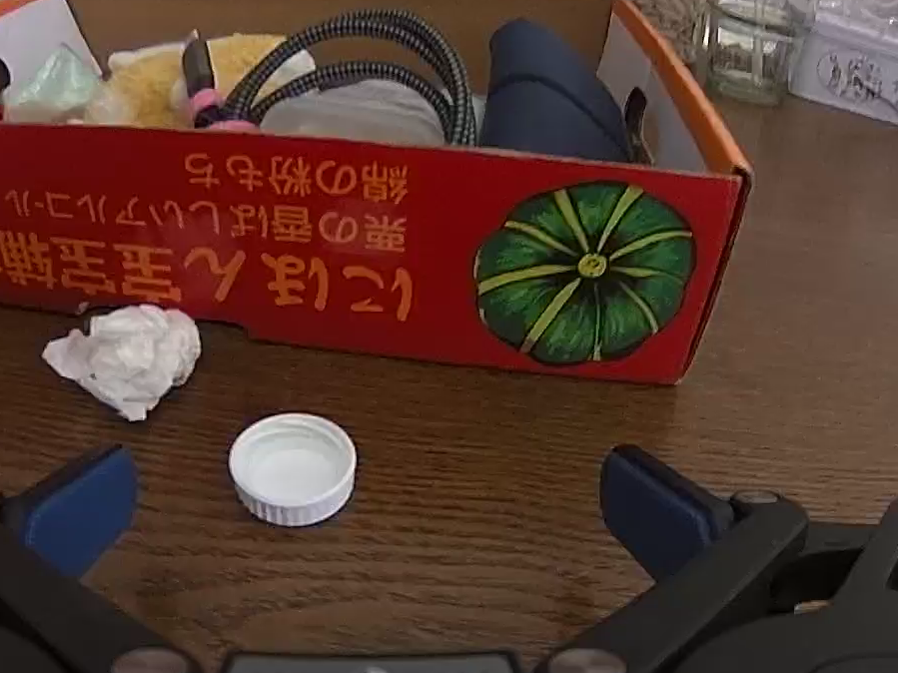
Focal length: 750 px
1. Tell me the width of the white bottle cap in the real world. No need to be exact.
3 cm.
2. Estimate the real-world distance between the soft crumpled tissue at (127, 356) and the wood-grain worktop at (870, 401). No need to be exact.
23 cm.
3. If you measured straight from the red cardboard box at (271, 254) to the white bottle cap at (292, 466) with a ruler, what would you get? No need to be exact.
6 cm.
